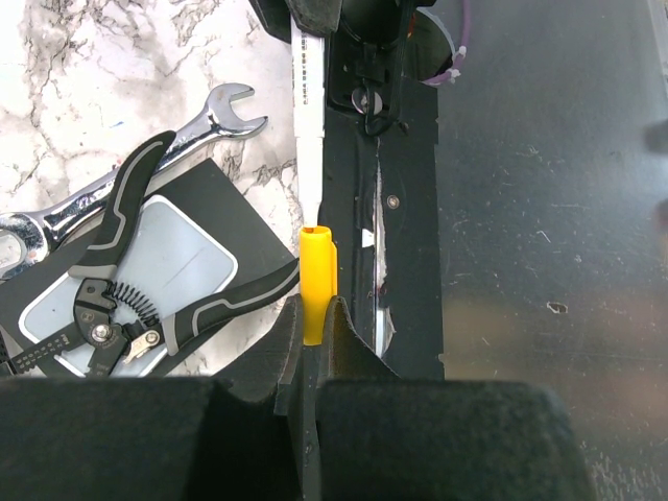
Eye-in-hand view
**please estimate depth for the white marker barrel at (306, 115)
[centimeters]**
~12.7 centimeters

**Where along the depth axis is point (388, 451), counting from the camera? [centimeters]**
~3.1 centimeters

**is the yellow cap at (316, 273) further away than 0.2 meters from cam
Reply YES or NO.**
NO

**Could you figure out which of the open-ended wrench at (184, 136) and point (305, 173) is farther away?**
the open-ended wrench at (184, 136)

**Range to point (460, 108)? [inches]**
~16.5 inches

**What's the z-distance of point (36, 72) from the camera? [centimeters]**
~28.5 centimeters

